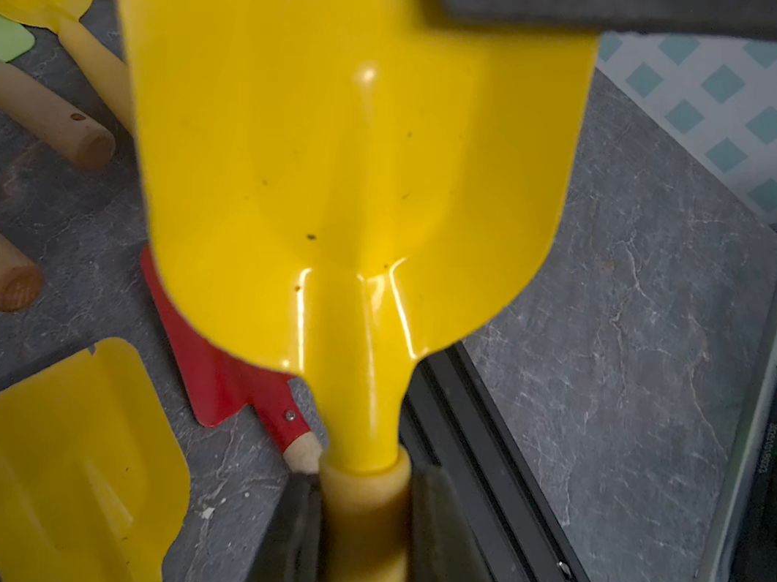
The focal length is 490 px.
Query: What distance along the pointing axis separates the jaws from the shovel at (64,457) (centimetres)?
Result: About 7.3 cm.
Query: What lateral offset separates the shovel at (64,457) from the gripper's fingertips (centimetres)?
Result: 11.9 cm left.
